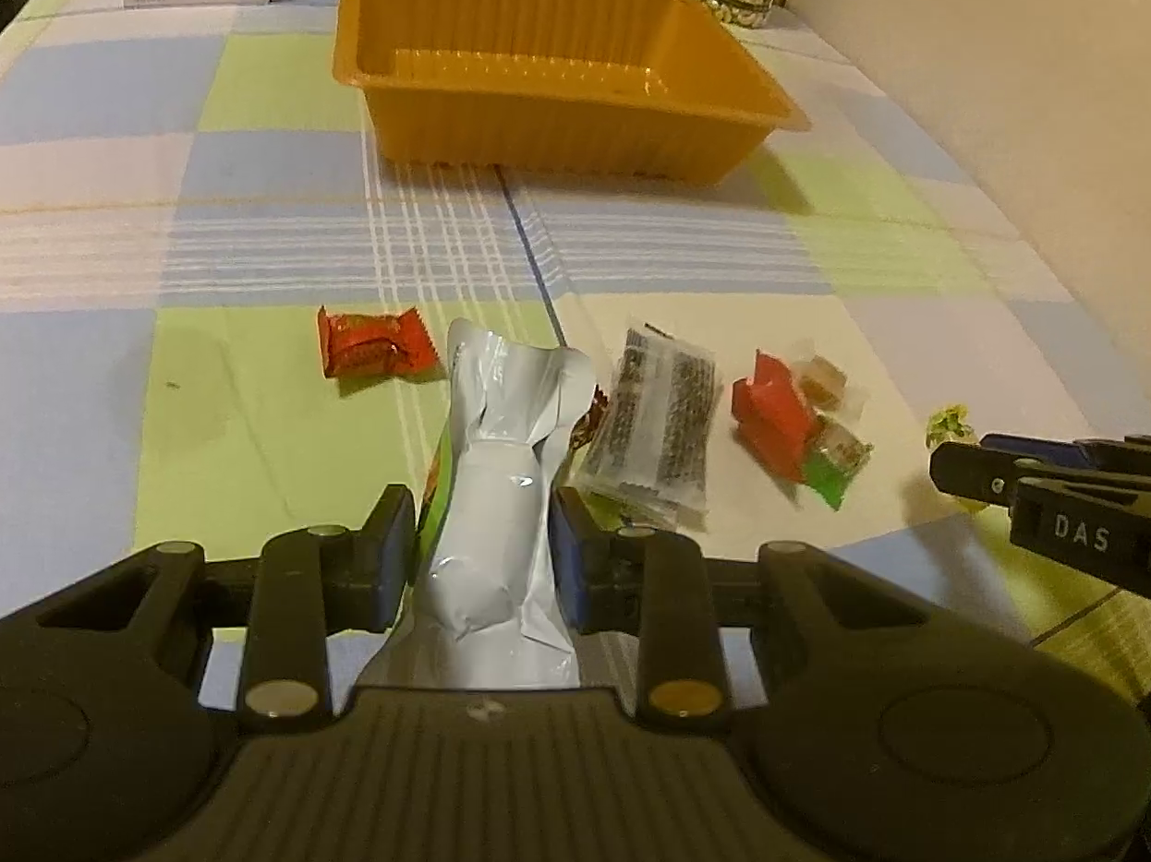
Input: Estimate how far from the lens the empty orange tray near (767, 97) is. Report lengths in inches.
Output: about 15.3 in
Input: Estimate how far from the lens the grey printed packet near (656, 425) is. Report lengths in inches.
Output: about 9.8 in
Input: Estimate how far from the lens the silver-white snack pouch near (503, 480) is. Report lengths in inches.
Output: about 5.7 in
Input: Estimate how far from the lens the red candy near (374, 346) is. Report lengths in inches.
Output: about 10.5 in
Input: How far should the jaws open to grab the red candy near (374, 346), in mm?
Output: about 26 mm
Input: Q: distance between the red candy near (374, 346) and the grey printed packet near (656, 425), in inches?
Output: about 4.4 in
